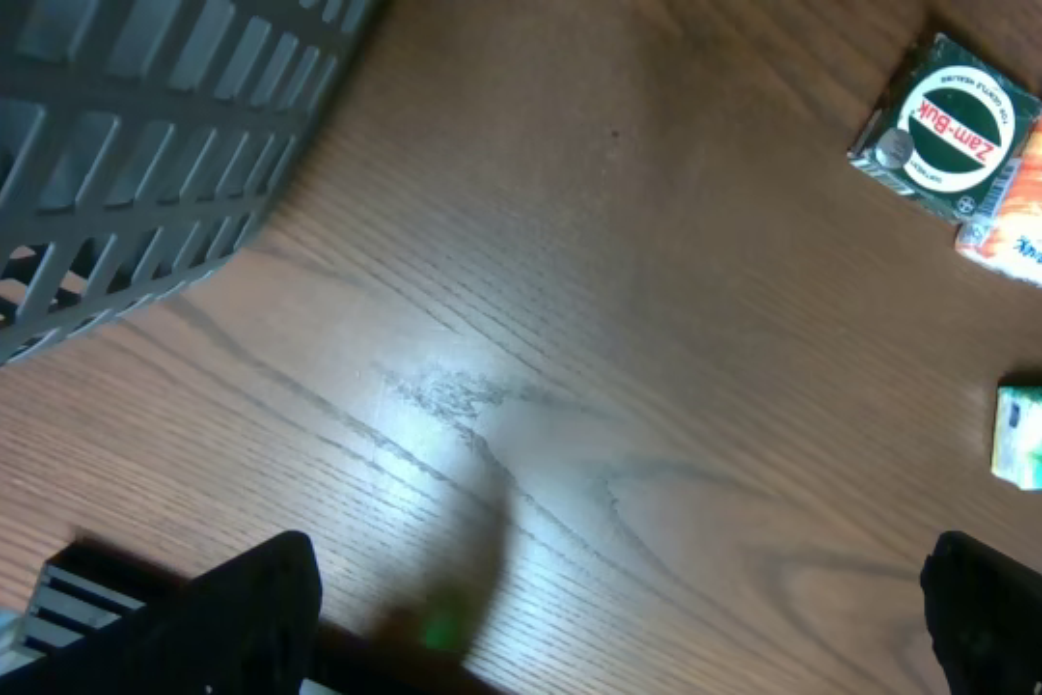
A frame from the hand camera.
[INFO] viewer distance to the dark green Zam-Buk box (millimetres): 286
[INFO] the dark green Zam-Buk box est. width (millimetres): 70
